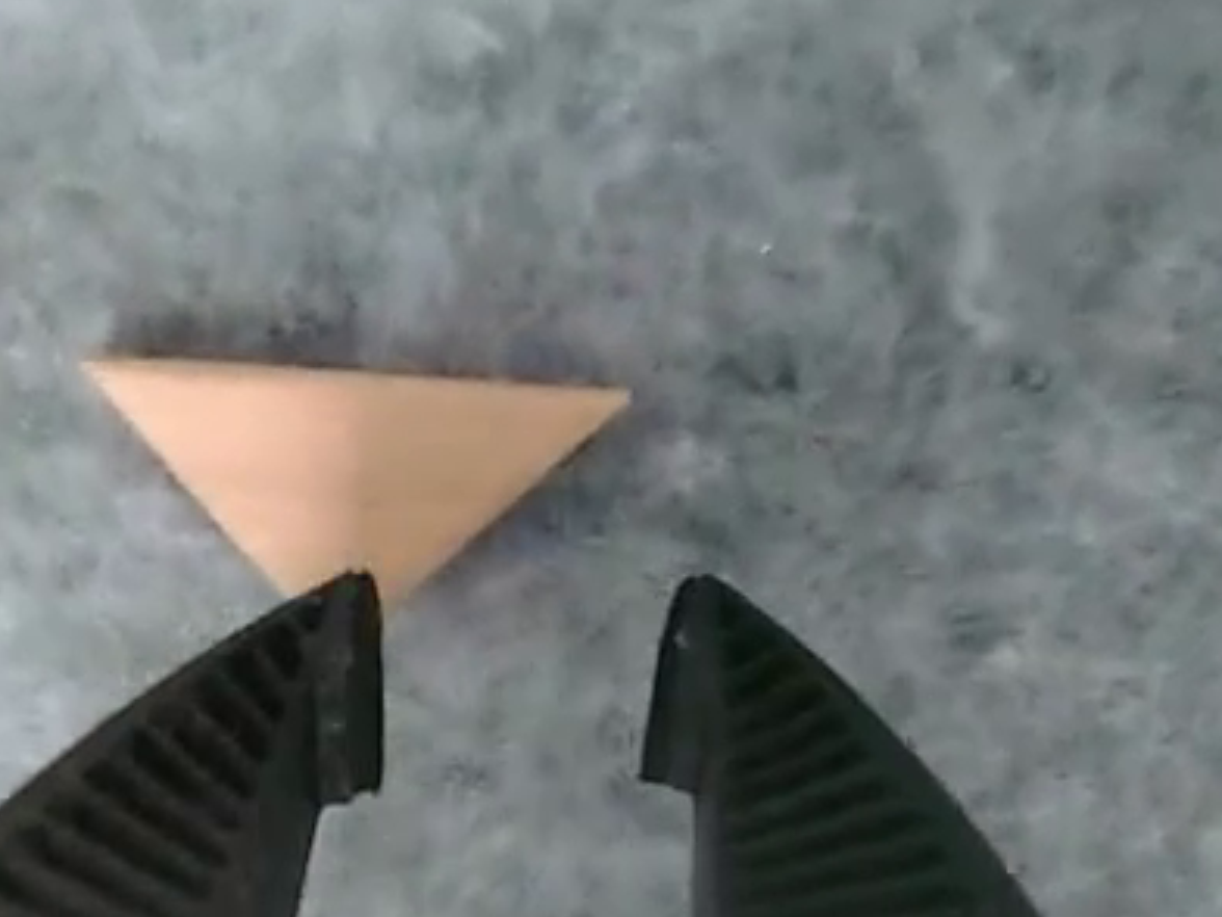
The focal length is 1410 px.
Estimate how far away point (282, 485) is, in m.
0.127
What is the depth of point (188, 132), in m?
0.128
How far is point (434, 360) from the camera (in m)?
0.133
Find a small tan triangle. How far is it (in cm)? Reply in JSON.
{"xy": [360, 456], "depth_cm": 12.6}
